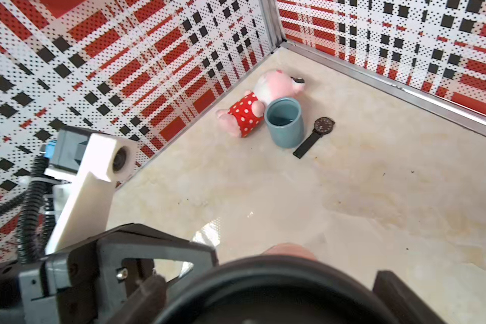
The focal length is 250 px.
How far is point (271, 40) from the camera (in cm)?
78.7
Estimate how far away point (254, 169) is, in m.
0.543
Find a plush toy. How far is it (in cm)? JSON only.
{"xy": [239, 119], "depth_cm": 54.4}
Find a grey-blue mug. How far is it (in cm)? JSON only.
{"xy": [287, 137], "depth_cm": 51.5}
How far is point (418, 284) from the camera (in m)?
0.369
